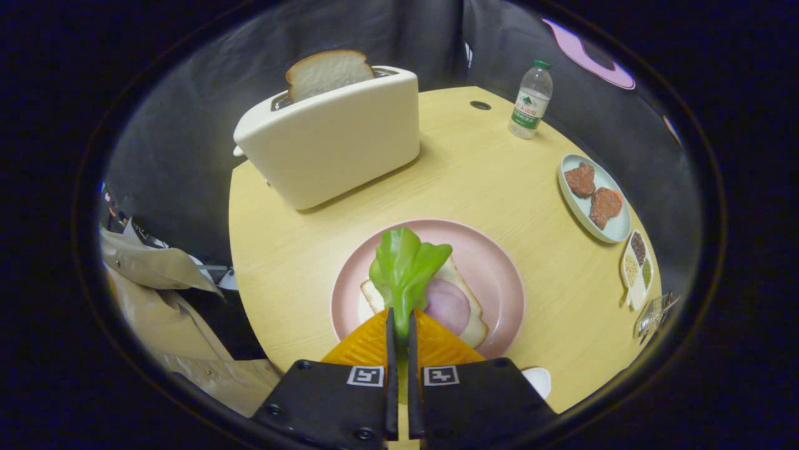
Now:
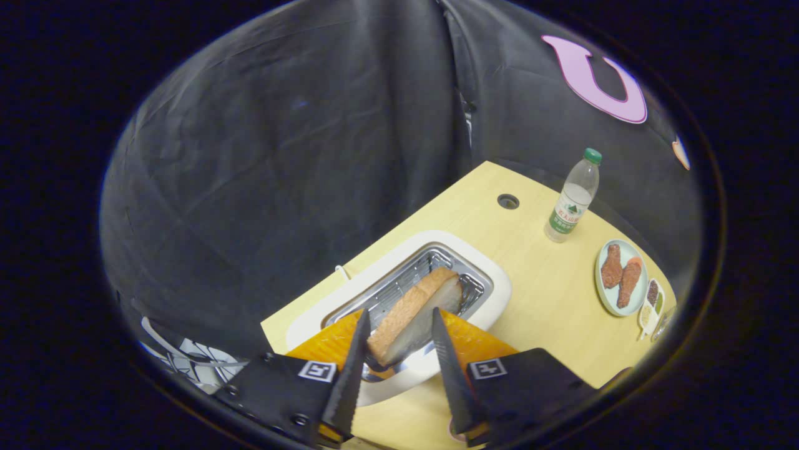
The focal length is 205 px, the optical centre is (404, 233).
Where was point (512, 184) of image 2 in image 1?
[490, 99]
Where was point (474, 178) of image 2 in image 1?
[456, 91]
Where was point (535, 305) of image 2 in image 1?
[476, 169]
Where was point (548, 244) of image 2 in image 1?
[511, 137]
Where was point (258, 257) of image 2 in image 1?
hidden
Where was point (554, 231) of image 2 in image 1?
[517, 126]
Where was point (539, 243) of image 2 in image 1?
[498, 134]
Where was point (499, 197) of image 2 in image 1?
[473, 102]
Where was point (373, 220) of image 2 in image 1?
hidden
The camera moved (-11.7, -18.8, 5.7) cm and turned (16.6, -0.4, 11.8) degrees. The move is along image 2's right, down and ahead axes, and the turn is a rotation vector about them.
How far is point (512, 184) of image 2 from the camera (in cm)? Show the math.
Same point in image 1: (490, 99)
Lens distortion: too large to triangulate
Estimated depth ≈ 48.8 cm
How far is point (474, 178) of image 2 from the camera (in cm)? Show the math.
Same point in image 1: (456, 91)
Lens distortion: too large to triangulate
Estimated depth ≈ 53.0 cm
